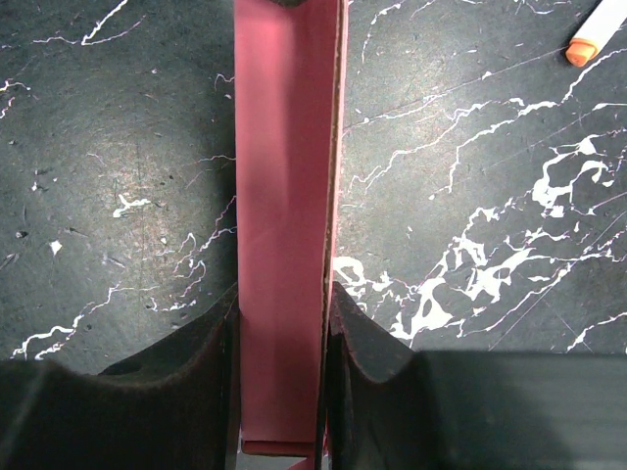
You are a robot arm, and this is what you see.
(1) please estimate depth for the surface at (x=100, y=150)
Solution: 16.7 cm
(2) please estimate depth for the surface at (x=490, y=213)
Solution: 20.7 cm
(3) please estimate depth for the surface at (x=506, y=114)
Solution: 19.6 cm
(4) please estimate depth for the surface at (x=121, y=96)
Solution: 16.4 cm
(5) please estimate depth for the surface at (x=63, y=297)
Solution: 17.8 cm
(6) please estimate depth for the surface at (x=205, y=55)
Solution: 16.6 cm
